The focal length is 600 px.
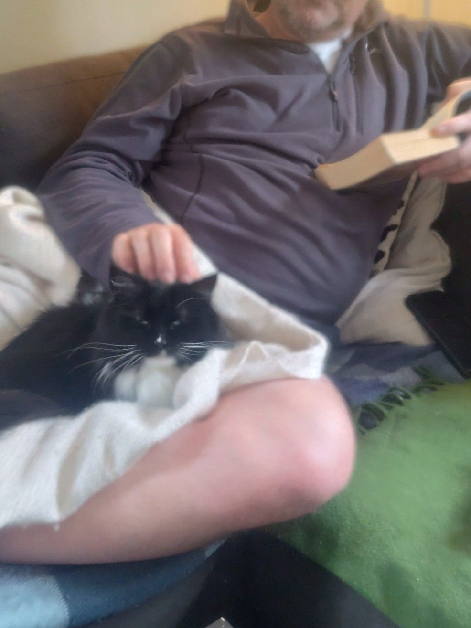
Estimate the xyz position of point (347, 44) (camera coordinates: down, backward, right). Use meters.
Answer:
(-0.43, -0.92, 0.18)

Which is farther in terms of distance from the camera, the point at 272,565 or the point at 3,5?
the point at 3,5

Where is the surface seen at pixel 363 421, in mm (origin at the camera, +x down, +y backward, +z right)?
(130, -761, 156)

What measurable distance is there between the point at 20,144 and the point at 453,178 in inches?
25.5

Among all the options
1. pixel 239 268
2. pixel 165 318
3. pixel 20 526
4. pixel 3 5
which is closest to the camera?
pixel 20 526

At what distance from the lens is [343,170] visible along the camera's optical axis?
81cm

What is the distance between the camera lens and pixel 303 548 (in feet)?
2.19

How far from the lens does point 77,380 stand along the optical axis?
0.69 m

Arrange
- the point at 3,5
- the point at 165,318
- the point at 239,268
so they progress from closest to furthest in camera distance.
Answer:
the point at 165,318, the point at 239,268, the point at 3,5

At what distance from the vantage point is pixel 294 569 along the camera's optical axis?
0.68 meters

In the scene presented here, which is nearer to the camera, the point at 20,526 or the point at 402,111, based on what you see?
the point at 20,526

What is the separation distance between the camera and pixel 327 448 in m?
0.59

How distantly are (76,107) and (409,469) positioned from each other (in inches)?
28.9

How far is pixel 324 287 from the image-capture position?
0.87 meters

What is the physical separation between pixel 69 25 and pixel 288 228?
2.06 feet

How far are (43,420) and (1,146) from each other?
0.48 meters

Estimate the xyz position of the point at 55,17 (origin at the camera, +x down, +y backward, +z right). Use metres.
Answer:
(-0.56, -1.06, -0.34)

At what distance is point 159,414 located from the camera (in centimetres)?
61

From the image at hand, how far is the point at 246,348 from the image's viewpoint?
0.67 metres

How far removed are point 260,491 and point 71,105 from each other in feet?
2.28

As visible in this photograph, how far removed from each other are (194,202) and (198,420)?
363 millimetres

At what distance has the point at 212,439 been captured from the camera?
583 mm
